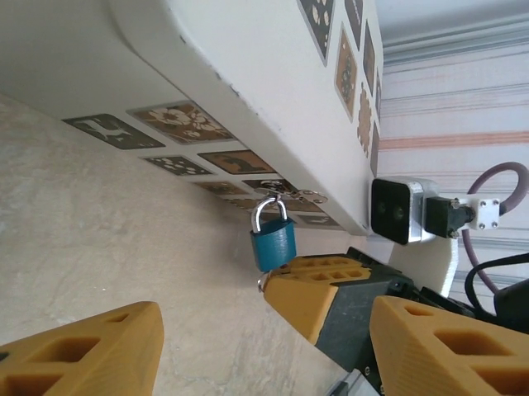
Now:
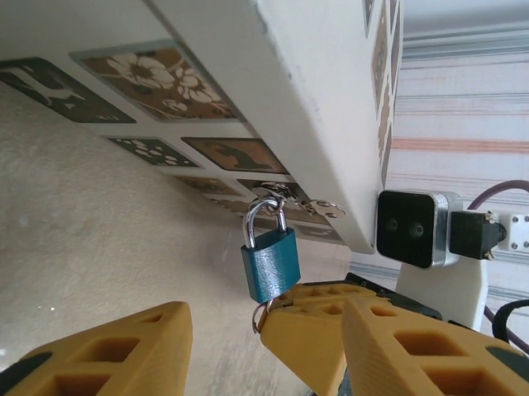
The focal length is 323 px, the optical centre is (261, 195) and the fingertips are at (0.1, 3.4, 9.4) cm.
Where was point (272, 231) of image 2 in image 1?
[275, 220]
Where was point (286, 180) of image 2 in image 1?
[278, 177]
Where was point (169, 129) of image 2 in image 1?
[189, 148]
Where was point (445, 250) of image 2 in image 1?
[421, 229]
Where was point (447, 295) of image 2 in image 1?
[424, 267]
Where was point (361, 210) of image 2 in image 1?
[344, 195]
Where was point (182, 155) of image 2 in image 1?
[199, 166]
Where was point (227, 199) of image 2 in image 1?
[238, 198]
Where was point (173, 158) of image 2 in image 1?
[193, 169]
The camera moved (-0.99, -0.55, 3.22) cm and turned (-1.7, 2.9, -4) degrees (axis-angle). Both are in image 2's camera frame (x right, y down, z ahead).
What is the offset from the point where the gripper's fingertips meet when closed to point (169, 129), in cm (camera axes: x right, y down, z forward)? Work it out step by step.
Match in image 1: (189, 148)
Lens distortion: small
Corrected for the turn = (189, 148) rotated by (1.7, -2.9, 4) degrees = (175, 132)
Parallax in x = 175 - 169 = 6 px, too small to triangulate
Depth by eye ≈ 9.2 cm
Right of the camera = (x - centre x) · depth / focal length = (169 - 261) · 9.2 / 323 = -2.6 cm
Down from the camera = (y - centre y) · depth / focal length = (129 - 195) · 9.2 / 323 = -1.9 cm
Offset = (right, down, depth) - fingertips = (-2.6, -1.9, 9.2) - (0.1, 3.4, 9.4) = (-2.7, -5.3, -0.2) cm
Between the fingers? no
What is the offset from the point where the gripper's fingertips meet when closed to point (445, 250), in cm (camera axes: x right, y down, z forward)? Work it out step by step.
Match in image 1: (421, 229)
Lens distortion: small
Corrected for the turn = (421, 229) rotated by (1.7, -2.9, 4) degrees = (398, 229)
Parallax in x = 398 - 445 = -47 px
Pixels from centre = 398 - 261 = 137 px
Depth = (focal length · move right - pixels from centre · move ahead) / parallax = (323 · (-0.99) - 137 · 3.22) / (-47) = (-319.77 - 441.14) / (-47) = -760.91 / (-47) = 16.2 cm
Right of the camera ≈ 9.4 cm
Down from the camera ≈ 2.8 cm
Offset = (right, down, depth) - fingertips = (9.4, 2.8, 16.2) - (0.1, 3.4, 9.4) = (9.3, -0.6, 6.8) cm
Between the fingers? no
